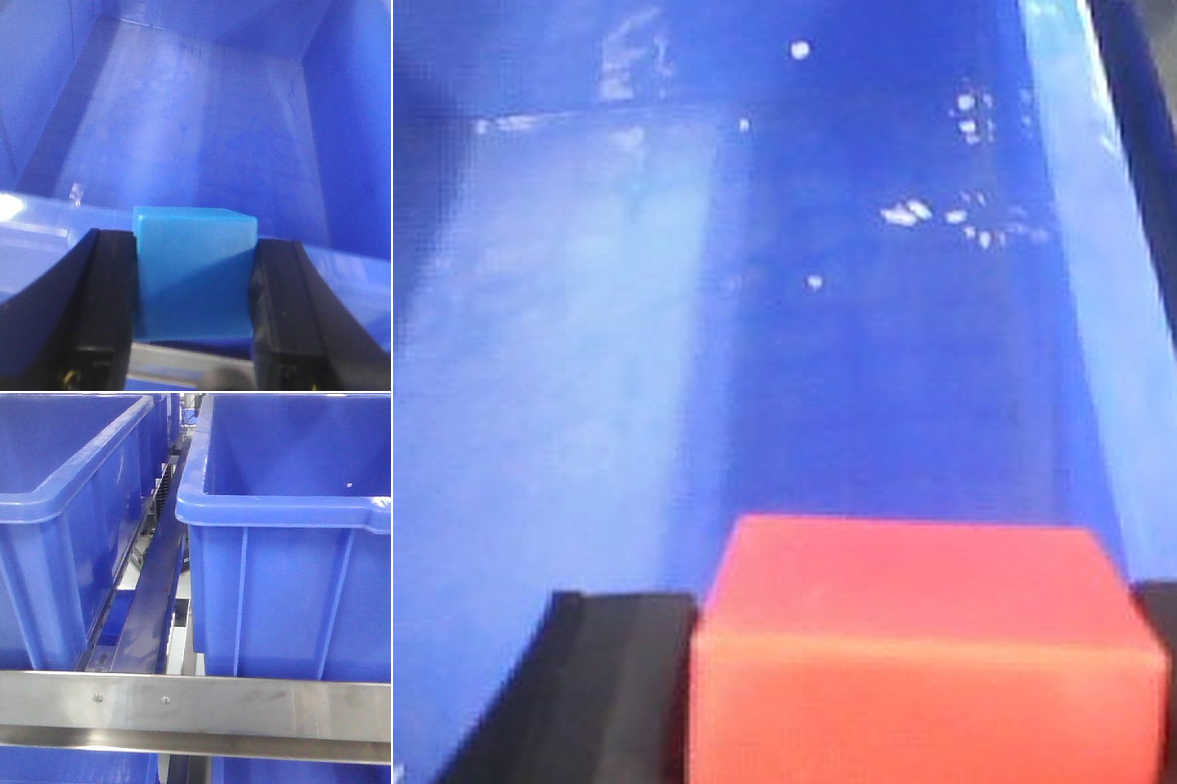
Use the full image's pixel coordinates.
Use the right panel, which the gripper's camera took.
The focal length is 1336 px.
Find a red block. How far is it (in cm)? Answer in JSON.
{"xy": [927, 753], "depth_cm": 9.6}
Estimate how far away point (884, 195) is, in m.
0.566
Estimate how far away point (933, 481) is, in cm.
44.9
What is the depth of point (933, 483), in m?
0.448
